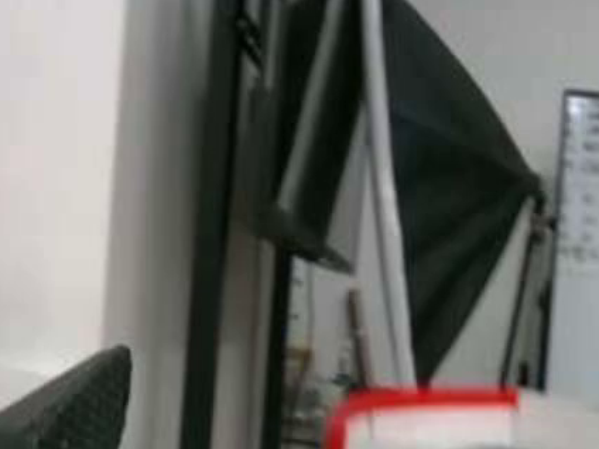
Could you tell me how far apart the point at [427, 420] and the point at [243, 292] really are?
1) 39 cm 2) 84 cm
2) 84 cm
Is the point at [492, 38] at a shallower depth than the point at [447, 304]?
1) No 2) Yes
1) No
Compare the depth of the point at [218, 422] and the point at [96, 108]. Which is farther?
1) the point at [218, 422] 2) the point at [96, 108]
1) the point at [218, 422]
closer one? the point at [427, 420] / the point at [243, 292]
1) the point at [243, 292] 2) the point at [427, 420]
2) the point at [427, 420]
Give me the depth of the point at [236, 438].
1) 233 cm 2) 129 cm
2) 129 cm
